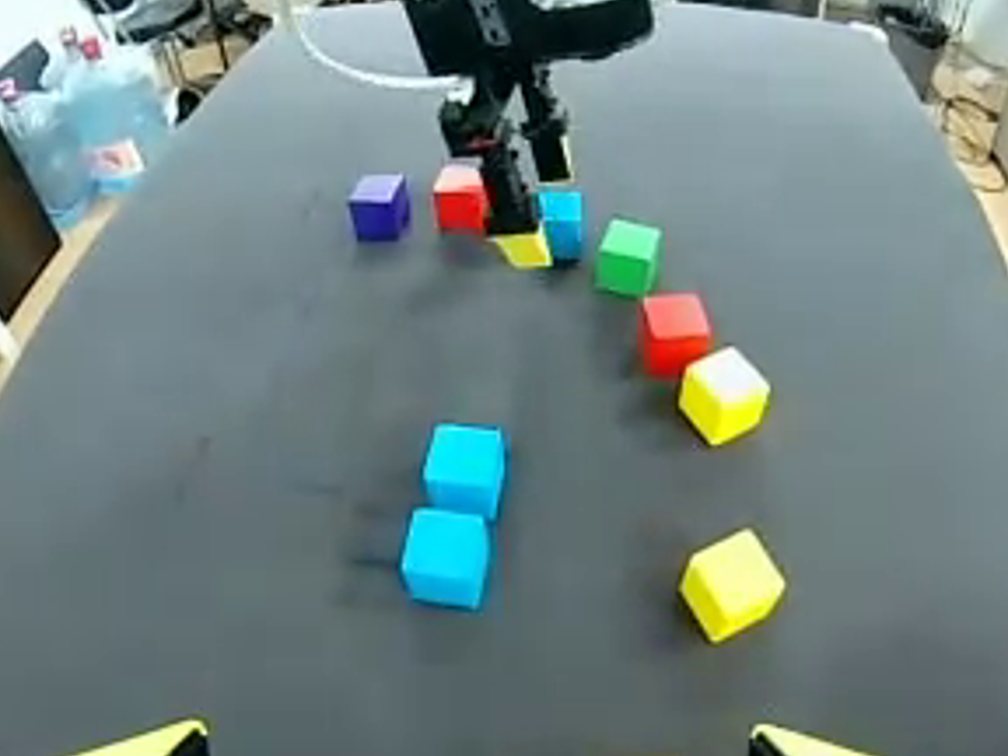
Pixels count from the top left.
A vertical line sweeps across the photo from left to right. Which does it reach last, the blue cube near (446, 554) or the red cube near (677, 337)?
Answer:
The red cube.
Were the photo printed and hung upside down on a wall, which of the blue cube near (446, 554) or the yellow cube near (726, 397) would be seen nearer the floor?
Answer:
The yellow cube.
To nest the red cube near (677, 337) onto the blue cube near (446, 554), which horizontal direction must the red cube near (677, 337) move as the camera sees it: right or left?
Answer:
Left.
